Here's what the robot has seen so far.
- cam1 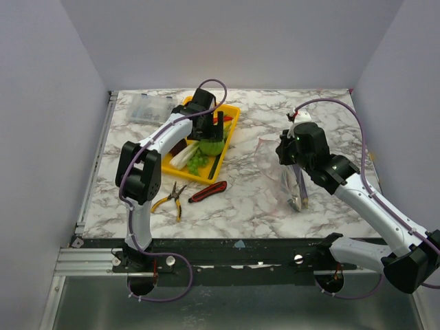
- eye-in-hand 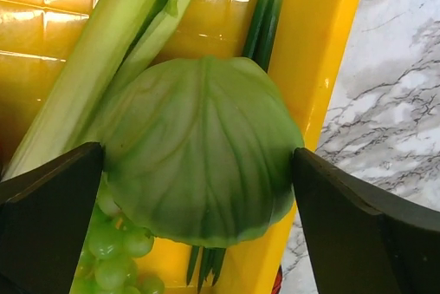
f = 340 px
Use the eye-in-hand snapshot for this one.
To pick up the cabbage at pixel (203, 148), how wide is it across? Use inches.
3.3in.

